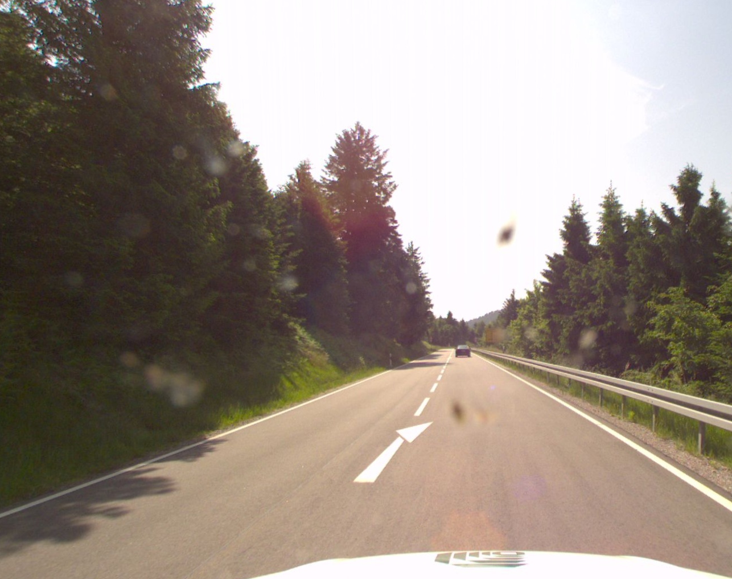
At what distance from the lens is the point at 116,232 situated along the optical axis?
15195mm

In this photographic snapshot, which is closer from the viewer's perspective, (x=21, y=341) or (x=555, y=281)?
(x=21, y=341)

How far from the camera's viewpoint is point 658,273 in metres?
28.4

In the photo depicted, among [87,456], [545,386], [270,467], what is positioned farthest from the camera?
[545,386]

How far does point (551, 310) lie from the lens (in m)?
42.1

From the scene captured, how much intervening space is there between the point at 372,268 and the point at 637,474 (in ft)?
168

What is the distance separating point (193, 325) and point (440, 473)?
12645mm

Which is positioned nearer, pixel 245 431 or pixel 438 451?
pixel 438 451

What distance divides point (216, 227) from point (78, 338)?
5008mm

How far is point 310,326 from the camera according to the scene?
131ft

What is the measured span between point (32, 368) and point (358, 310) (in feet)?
139

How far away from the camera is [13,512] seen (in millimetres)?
6348

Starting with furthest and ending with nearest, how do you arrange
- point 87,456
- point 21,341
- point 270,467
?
point 21,341
point 87,456
point 270,467

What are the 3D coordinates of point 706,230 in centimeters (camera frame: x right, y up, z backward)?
(1965, 350, -2926)

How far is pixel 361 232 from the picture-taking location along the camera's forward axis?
2328 inches

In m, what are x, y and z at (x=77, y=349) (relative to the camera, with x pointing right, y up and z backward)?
(-6.54, -1.47, -14.41)

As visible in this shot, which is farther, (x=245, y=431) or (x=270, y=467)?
(x=245, y=431)

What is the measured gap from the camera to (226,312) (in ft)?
71.0

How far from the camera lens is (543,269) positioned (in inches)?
1770

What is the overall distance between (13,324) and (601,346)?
3070 cm

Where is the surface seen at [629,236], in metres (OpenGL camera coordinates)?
(18.78, 3.86, -37.04)

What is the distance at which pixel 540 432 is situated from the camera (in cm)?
889

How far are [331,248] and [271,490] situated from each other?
38.9m
